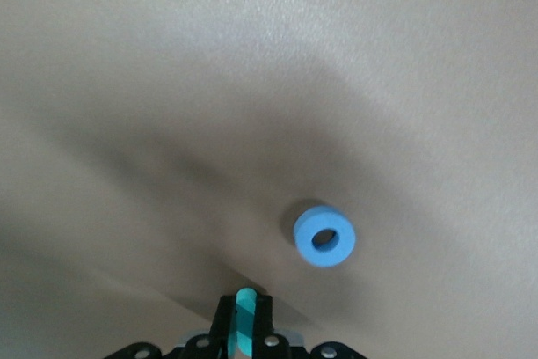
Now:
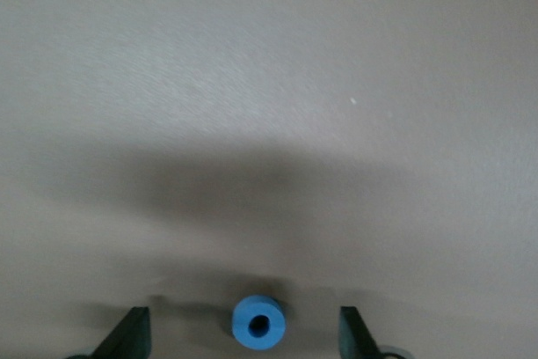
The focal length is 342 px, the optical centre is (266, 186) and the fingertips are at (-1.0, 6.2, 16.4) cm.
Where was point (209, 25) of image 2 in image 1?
out of view
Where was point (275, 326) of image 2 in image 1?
[344, 240]
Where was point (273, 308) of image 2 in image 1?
[342, 219]
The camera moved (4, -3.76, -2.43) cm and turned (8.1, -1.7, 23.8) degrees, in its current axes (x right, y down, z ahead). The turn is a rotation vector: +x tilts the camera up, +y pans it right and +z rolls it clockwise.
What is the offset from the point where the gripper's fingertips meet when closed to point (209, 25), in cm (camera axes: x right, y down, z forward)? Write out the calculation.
Same point in image 1: out of view, so can't triangulate
Depth ≈ 14.5 cm
Right of the camera = (x - centre x) × depth / focal length = (209 - 266) × 14.5 / 342 = -2.4 cm
Down from the camera = (y - centre y) × depth / focal length = (25 - 186) × 14.5 / 342 = -6.8 cm
Offset = (right, down, depth) - fingertips = (-2.4, -6.8, 14.5) - (-1.0, 6.2, 16.4) = (-1.4, -13.0, -1.9) cm
Between the fingers? no
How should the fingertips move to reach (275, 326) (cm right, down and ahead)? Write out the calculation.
Same point in image 1: (344, 240)
Lens distortion: small
Without the rotation = (344, 240) rotated by (-8.1, 1.7, -23.8) degrees = (382, 250)
Shift in x = 382 - 275 = 107 px
Pixels from centre = 382 - 266 = 116 px
Depth = (focal length × move right - pixels from centre × move ahead) / shift = (342 × 4 - 116 × (-2.43)) / 107 = (1368 - (-281.88)) / 107 = 1649.88 / 107 = 15.4 cm
Right of the camera = (x - centre x) × depth / focal length = (275 - 266) × 15.4 / 342 = 0.4 cm
Down from the camera = (y - centre y) × depth / focal length = (326 - 186) × 15.4 / 342 = 6.3 cm
Offset = (right, down, depth) - fingertips = (0.4, 6.3, 15.4) - (-1.0, 6.2, 16.4) = (1.4, 0.1, -1.0) cm
Between the fingers? yes
